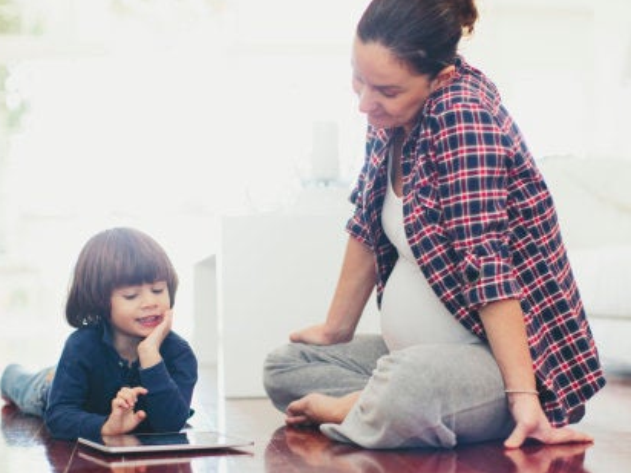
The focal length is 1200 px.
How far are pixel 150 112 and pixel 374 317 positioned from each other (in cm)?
512

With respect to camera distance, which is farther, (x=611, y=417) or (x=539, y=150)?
(x=539, y=150)

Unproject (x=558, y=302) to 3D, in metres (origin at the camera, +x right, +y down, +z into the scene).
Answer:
(0.37, 0.10, 1.81)

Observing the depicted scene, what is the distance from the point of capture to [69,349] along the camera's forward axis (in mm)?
2052

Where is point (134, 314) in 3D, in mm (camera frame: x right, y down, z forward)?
(-311, 134, 2059)

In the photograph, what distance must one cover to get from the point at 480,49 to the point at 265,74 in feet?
4.70

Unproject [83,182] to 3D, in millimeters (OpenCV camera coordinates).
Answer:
(-1506, -348, 7818)

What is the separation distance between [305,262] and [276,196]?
1.29 ft

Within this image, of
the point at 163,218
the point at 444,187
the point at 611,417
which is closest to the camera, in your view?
the point at 444,187

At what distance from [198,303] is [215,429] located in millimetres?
1957

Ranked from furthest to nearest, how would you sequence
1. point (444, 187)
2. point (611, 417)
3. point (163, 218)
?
point (163, 218)
point (611, 417)
point (444, 187)

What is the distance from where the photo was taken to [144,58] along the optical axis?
7885 mm

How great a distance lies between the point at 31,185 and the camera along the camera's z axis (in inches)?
308

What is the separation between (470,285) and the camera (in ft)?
5.60

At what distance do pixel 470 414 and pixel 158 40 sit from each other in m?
6.43

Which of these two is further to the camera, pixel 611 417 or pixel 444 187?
pixel 611 417

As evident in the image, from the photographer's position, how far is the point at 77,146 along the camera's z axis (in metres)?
7.85

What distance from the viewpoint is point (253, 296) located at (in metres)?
2.97

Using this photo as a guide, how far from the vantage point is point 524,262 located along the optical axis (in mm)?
1799

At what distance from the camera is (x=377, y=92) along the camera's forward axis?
1773 millimetres

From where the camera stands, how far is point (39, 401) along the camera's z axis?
252cm

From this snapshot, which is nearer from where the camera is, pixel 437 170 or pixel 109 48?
pixel 437 170

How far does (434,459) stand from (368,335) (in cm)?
52
